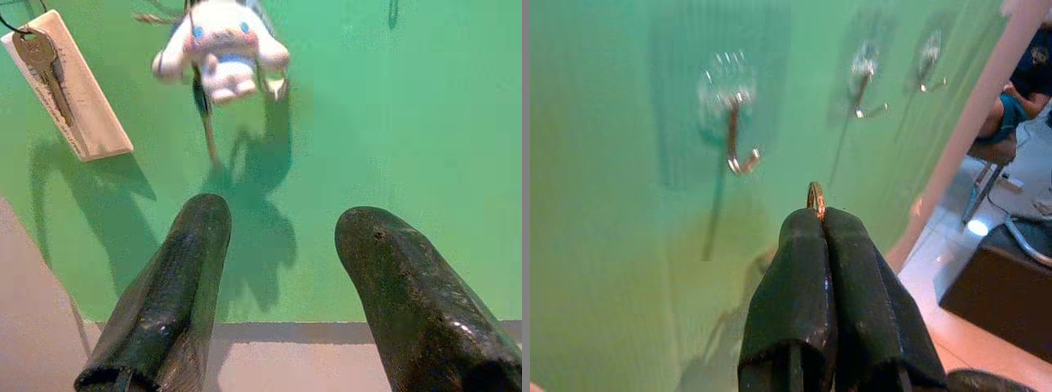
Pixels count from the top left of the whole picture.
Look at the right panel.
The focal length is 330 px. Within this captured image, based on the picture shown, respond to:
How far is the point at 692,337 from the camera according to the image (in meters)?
0.168

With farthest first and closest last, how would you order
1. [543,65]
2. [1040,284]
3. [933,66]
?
[1040,284]
[933,66]
[543,65]

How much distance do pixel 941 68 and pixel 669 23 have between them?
0.247 meters

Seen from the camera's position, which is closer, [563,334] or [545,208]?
[545,208]

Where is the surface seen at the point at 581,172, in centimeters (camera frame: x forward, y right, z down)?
(8.3, -5.3, -0.6)

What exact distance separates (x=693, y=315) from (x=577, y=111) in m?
0.112

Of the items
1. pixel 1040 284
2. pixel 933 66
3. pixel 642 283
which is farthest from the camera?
pixel 1040 284

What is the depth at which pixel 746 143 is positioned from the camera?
126 mm

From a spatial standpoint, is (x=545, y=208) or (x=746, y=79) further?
(x=746, y=79)

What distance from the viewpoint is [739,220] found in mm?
147

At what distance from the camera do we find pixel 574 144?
78 millimetres

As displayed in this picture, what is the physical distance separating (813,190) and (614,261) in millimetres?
73

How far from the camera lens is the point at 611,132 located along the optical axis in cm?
8.4

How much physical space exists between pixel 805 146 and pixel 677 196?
0.071 meters

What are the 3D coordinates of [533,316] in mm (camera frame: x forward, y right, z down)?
(92, -73, 33)

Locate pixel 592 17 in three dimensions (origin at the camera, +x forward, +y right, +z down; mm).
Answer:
(68, -42, -37)

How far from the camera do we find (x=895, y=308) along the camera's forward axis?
0.203ft

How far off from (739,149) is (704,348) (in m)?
0.122

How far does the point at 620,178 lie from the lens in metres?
0.092

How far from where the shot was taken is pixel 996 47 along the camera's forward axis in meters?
0.407

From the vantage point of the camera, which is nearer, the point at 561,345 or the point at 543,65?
the point at 543,65

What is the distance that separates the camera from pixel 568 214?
0.085 meters

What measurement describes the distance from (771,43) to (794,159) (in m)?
0.059
